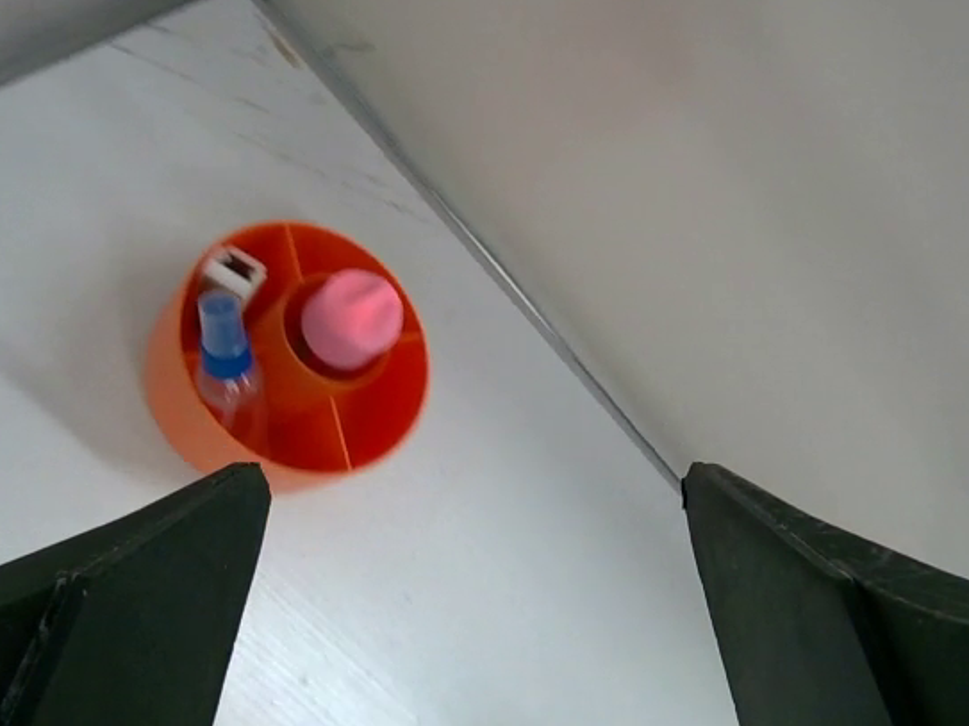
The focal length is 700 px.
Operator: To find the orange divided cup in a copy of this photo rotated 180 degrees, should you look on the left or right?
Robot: right
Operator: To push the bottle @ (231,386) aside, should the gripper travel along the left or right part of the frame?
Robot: left
